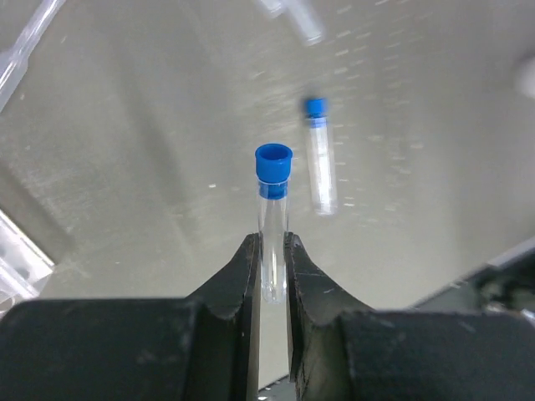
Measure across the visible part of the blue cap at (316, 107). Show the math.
True span ≈ 1.5 cm
Edge pixels: (305, 107), (327, 107)
Span in the image = 327 - 305 = 22 px
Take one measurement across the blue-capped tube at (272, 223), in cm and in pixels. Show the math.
True span ≈ 1.2 cm
Edge pixels: (258, 223), (287, 223)
Span in the image = 287 - 258 = 29 px
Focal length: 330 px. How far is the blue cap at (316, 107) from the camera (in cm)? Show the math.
Depth = focal length · true span / span in the image = 330 · 1.5 / 22 = 22.5 cm
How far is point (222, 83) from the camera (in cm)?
20.8
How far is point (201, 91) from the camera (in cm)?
20.5
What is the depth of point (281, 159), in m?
0.11
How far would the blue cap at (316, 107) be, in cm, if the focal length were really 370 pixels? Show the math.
Depth = focal length · true span / span in the image = 370 · 1.5 / 22 = 25.2 cm
